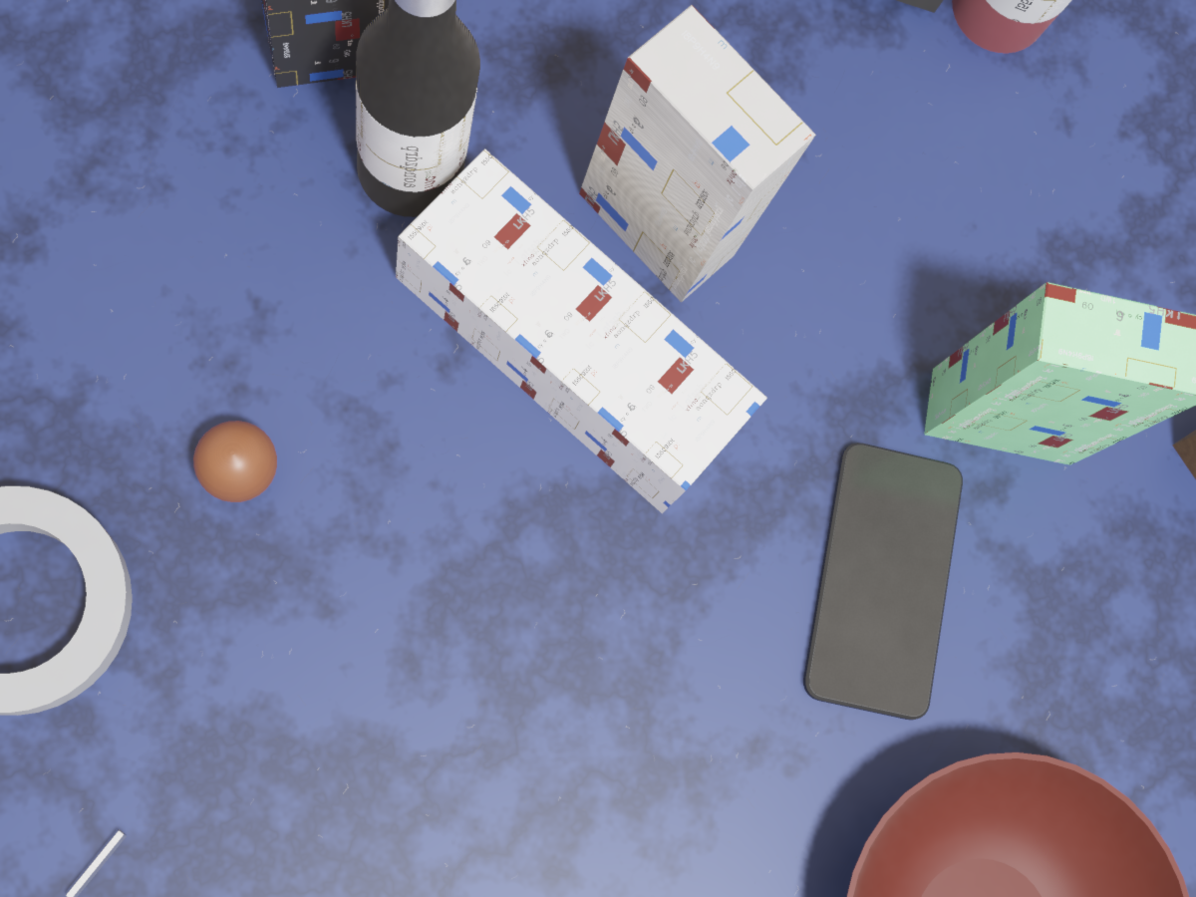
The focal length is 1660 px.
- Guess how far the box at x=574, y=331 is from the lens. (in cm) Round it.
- 86 centimetres
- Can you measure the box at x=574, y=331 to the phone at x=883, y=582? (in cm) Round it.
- 22 centimetres
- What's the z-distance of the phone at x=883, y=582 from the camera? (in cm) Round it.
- 92 centimetres
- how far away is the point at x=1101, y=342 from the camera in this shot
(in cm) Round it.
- 79 centimetres
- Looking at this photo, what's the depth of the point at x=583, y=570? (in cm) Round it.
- 90 centimetres
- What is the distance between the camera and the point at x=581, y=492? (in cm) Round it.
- 91 centimetres
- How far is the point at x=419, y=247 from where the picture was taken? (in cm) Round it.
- 85 centimetres
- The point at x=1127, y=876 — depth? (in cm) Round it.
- 88 centimetres
